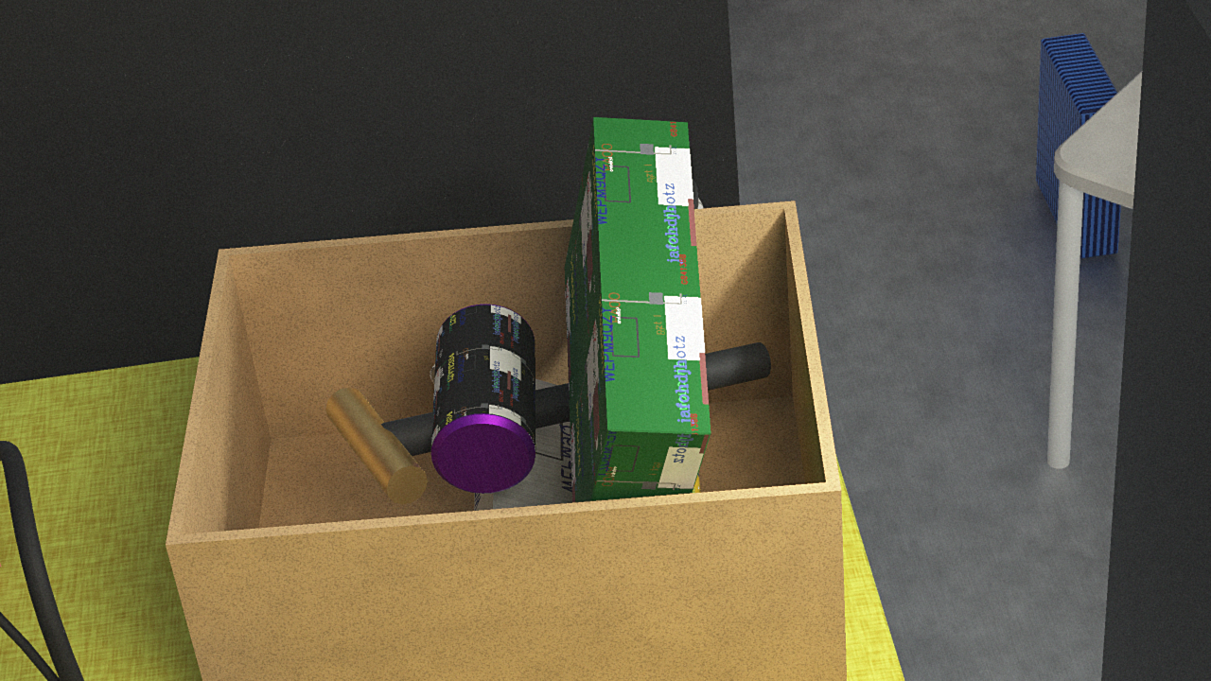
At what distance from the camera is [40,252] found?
6.839ft

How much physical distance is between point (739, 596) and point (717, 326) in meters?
0.292

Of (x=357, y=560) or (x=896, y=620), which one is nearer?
(x=357, y=560)

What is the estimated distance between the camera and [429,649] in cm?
143.4

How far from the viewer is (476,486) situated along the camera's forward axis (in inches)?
58.25

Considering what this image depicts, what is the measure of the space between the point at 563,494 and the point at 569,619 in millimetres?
150

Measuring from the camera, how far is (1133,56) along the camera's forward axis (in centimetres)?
367.8

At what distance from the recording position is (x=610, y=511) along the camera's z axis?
53.84 inches

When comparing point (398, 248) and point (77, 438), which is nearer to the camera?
point (398, 248)

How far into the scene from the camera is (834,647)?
144.2cm

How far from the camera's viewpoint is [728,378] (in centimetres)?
156.2

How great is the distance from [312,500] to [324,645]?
23.4 centimetres

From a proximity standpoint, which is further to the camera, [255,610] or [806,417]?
[806,417]

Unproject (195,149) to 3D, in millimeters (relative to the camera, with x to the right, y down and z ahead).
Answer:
(-360, -167, 2039)

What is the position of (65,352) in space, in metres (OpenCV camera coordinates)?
(-0.500, 0.011, 2.155)

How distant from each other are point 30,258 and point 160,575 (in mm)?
576

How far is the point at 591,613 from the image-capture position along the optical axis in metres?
1.419
